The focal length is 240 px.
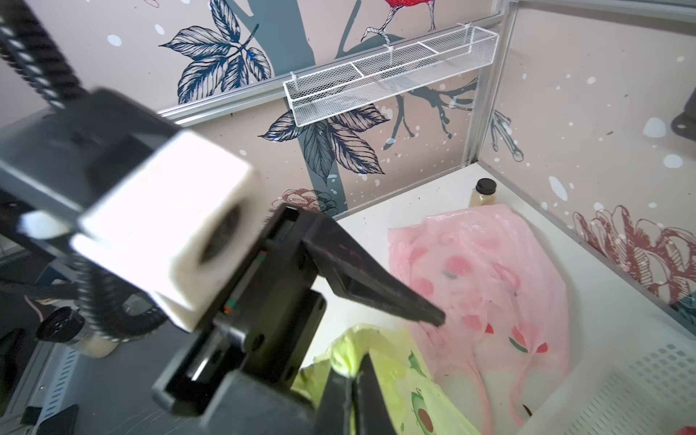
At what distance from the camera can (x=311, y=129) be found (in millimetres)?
604

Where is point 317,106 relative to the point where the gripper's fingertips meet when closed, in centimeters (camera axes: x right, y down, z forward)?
(-6.6, -25.7, 40.4)

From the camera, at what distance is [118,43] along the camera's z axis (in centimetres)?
39.7

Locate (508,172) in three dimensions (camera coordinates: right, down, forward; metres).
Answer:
(0.485, -0.121, 0.742)

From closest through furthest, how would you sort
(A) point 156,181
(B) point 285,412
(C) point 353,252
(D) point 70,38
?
(A) point 156,181
(B) point 285,412
(C) point 353,252
(D) point 70,38

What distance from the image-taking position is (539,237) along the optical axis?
1.940 ft

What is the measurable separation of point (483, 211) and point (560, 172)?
23.2 centimetres

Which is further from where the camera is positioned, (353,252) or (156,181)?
(353,252)

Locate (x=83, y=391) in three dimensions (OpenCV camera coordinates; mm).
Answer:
(-569, 353, 522)

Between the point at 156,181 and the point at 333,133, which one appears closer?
the point at 156,181

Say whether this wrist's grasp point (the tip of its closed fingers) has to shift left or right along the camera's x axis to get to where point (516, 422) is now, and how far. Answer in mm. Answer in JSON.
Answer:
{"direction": "right", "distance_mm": 266}

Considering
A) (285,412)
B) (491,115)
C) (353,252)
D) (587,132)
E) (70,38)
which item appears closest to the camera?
(285,412)

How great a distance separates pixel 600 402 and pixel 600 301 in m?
0.18

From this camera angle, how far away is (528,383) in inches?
16.46

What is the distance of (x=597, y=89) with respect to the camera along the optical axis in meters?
0.49

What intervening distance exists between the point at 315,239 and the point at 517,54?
74.6 cm

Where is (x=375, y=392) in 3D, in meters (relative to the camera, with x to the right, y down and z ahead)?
(0.007, 0.047, 0.069)

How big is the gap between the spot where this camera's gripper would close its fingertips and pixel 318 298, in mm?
66

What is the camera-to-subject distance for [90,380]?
0.54 metres

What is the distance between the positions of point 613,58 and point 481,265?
1.420ft

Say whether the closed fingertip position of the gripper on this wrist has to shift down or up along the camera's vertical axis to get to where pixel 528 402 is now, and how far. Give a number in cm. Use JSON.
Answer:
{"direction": "down", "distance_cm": 23.9}

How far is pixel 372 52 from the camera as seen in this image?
0.52 m

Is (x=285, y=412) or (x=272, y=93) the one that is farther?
(x=272, y=93)

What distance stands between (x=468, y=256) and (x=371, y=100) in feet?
1.31

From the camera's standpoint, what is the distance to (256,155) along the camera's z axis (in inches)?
23.43

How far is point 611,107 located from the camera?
474 mm

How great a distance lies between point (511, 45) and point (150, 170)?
806 mm
